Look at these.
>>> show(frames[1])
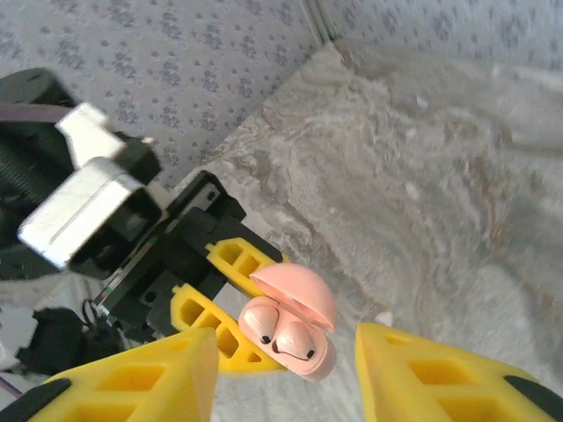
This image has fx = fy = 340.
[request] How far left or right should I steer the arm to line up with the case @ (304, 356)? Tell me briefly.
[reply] Estimate: 8 mm to the right.
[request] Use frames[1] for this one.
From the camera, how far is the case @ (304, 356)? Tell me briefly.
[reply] 144 mm from the camera.
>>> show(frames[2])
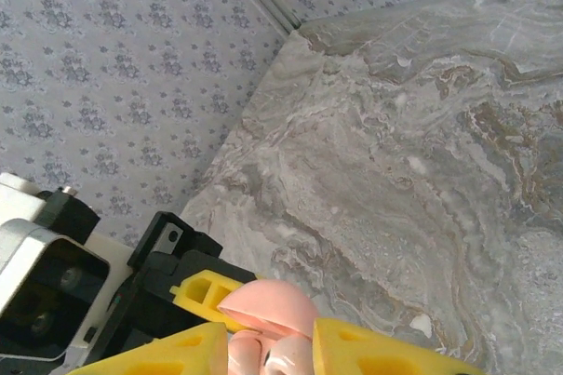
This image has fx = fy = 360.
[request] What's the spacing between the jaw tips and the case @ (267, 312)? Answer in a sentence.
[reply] The case @ (267, 312) is 31 mm away.
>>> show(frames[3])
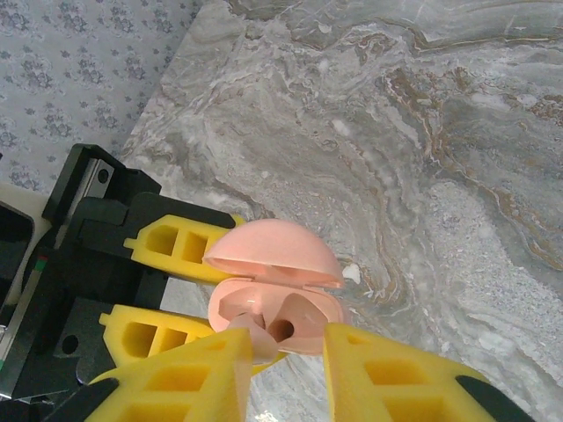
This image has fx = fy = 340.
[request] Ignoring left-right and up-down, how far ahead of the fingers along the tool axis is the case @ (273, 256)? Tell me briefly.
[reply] Something like 24 mm.
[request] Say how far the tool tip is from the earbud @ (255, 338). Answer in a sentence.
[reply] That's about 10 mm.
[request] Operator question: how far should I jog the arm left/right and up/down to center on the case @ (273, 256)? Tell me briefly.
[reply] Approximately 4 mm to the left and 11 mm up.
